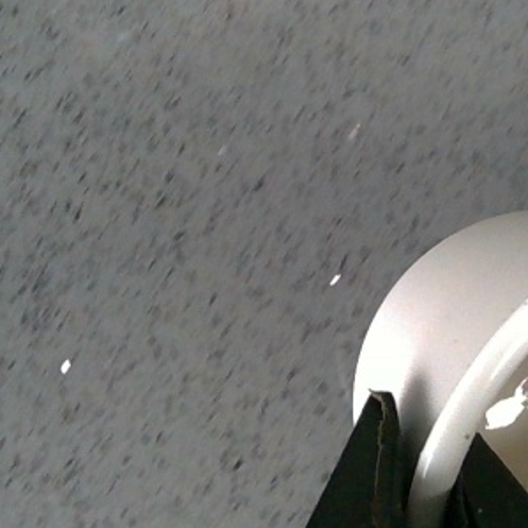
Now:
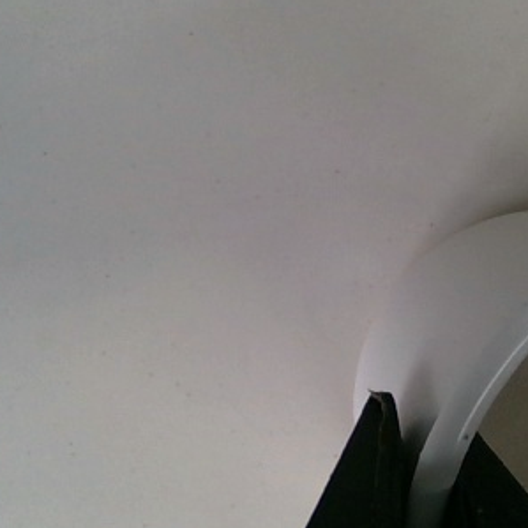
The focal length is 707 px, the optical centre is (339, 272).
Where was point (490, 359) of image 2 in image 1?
moved
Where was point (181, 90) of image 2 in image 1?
out of view
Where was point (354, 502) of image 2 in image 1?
on the gripper
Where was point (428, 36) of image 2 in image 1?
out of view
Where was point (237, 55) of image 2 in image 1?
out of view
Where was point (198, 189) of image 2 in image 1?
out of view
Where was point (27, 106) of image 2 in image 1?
out of view
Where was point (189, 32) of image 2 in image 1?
out of view
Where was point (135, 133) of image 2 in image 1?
out of view
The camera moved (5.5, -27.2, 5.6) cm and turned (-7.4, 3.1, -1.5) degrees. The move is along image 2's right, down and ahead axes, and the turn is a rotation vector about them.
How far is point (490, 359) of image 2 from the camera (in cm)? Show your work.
Same point in image 1: it moved, so can't triangulate
Depth ≈ 7.5 cm
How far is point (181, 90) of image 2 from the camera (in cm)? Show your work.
Same point in image 1: out of view, so can't triangulate
Depth ≈ 16.2 cm
